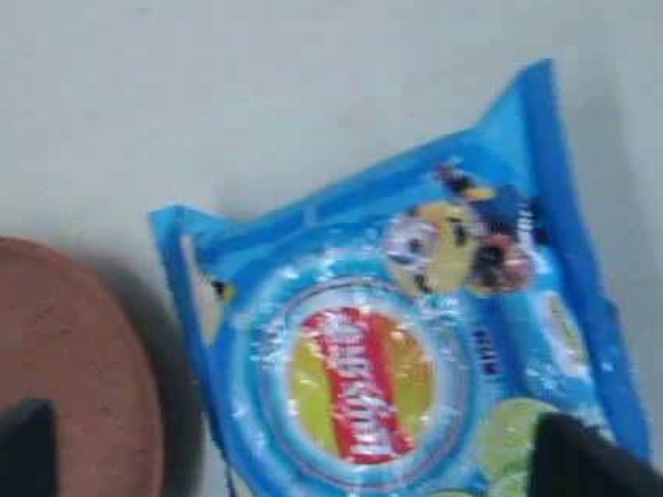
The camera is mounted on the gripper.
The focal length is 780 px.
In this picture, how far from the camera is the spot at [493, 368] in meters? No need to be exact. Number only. 0.21
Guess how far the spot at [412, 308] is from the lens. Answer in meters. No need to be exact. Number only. 0.21
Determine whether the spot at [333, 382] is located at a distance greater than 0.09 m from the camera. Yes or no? Yes.
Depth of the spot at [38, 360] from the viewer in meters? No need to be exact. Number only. 0.28
